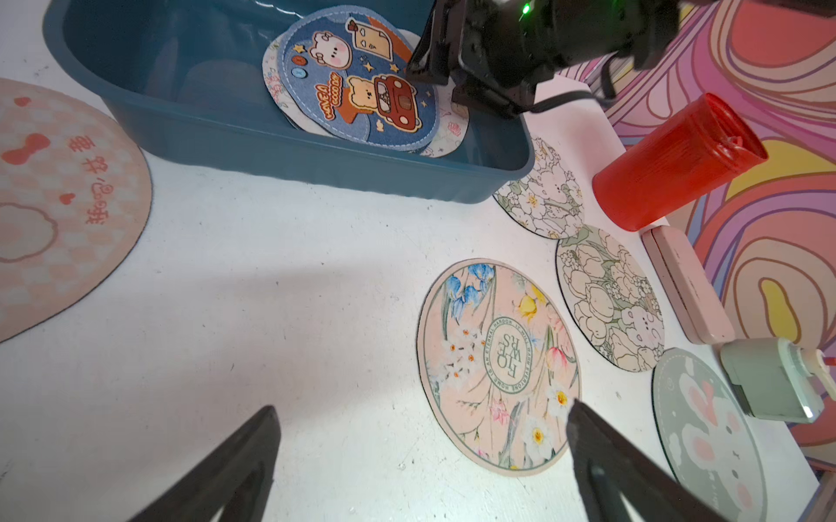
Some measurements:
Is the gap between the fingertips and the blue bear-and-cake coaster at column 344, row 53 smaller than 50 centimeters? Yes.
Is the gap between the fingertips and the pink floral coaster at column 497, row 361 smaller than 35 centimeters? Yes.
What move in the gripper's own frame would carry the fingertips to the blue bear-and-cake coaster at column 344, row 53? Left: 7.9 centimeters, up: 12.8 centimeters and forward: 30.6 centimeters.
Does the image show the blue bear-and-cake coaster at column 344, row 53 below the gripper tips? No.
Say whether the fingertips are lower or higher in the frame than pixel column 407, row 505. Higher.
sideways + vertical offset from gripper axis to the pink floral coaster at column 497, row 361 Right: 7.1 centimeters and down: 11.1 centimeters.
